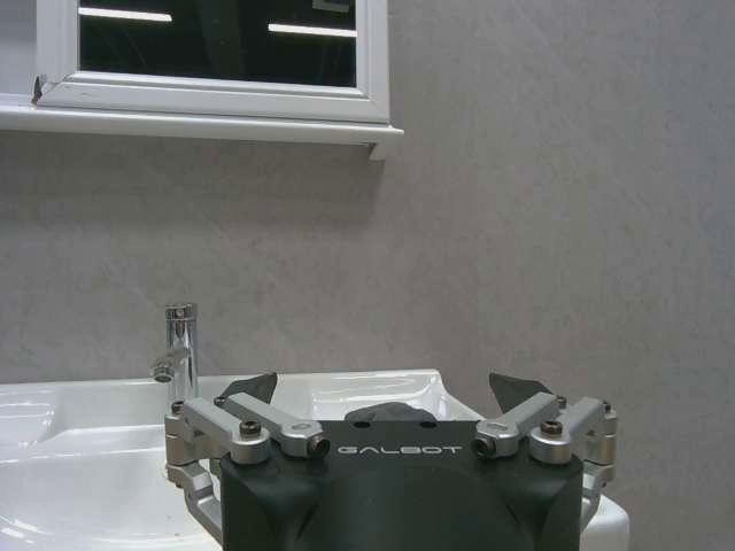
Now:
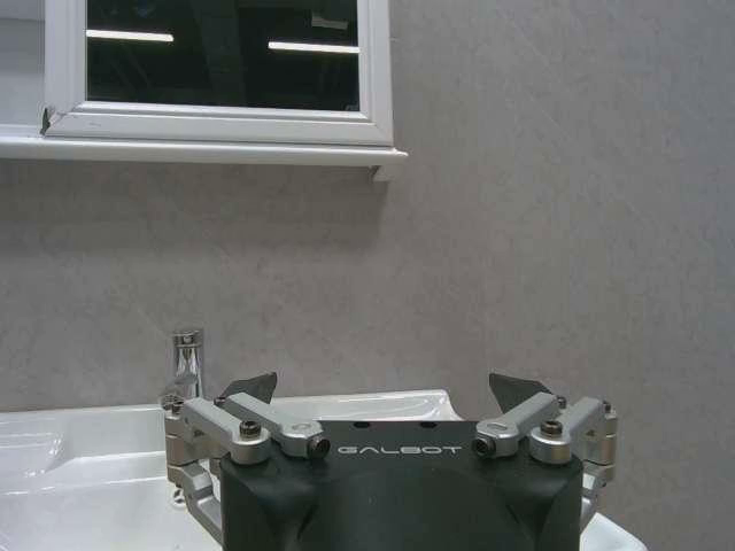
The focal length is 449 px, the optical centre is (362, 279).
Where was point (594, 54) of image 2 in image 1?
[595, 35]
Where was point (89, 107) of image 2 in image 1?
[81, 77]
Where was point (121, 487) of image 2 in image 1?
[113, 458]
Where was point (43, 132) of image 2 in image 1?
[34, 101]
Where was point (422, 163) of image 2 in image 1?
[418, 142]
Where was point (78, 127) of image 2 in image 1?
[70, 98]
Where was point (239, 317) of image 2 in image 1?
[233, 293]
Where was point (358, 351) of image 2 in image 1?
[352, 330]
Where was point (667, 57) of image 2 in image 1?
[669, 40]
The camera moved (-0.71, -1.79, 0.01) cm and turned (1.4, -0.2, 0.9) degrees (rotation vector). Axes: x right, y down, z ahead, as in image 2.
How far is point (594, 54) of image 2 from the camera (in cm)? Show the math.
Same point in image 1: (595, 35)
Lens distortion: small
With the camera's turn undone = (595, 35) rotated by (-1.4, 0.2, -0.9) degrees = (590, 45)
Parallax in y = 45 - 54 = -9 px, too small to triangulate
Estimated depth ≈ 85.5 cm
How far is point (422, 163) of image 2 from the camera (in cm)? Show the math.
Same point in image 1: (418, 142)
Lens distortion: small
With the camera's turn undone = (418, 142) rotated by (-1.4, 0.2, -0.9) degrees = (417, 153)
Parallax in y = 153 - 163 = -10 px
Pixels from centre = 153 - 279 = -126 px
Depth = (focal length · move down - pixels from centre · move ahead) / parallax = (449 · (-1.79) - (-126) · 0.01) / (-10) = (-803.71 - (-1.26)) / (-10) = -802.45 / (-10) = 80.2 cm
